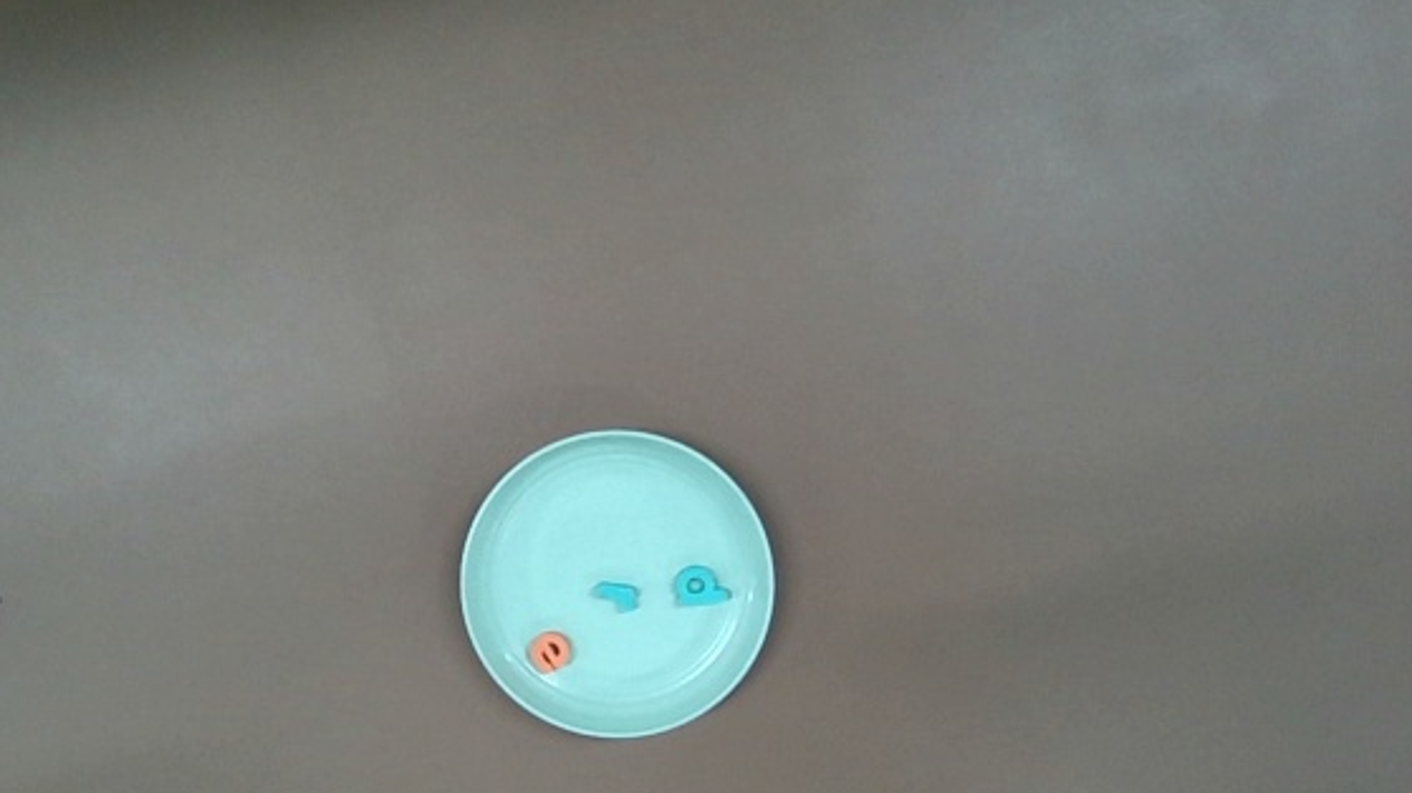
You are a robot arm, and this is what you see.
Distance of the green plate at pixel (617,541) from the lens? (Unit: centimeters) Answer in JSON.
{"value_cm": 63.7}
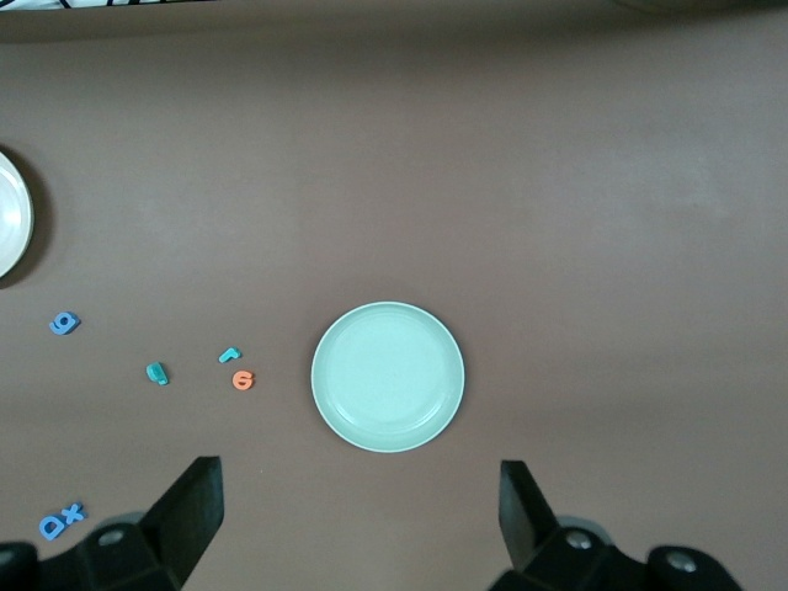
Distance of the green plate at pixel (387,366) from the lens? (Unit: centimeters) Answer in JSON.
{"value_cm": 63.8}
